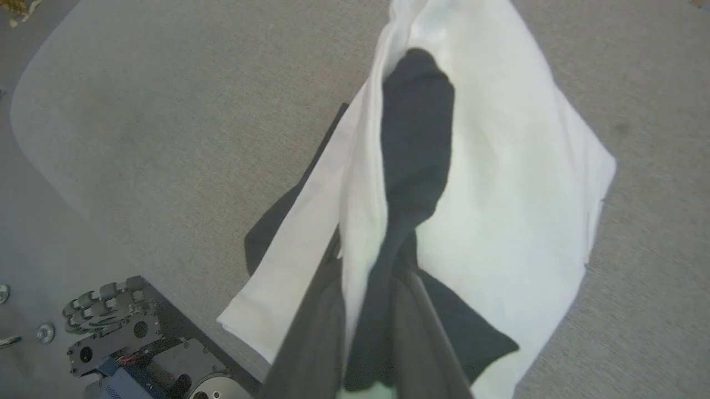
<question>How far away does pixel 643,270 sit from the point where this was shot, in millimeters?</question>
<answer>The depth is 163 millimeters.</answer>
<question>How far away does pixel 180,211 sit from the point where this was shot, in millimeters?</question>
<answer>The depth is 216 millimeters.</answer>
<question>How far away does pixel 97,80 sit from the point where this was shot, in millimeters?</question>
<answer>The depth is 258 millimeters.</answer>
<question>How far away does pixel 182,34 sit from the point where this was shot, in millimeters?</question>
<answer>The depth is 254 millimeters.</answer>
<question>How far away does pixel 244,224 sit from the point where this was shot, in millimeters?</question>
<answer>The depth is 203 millimeters.</answer>
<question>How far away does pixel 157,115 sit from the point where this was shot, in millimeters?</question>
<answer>The depth is 237 millimeters.</answer>
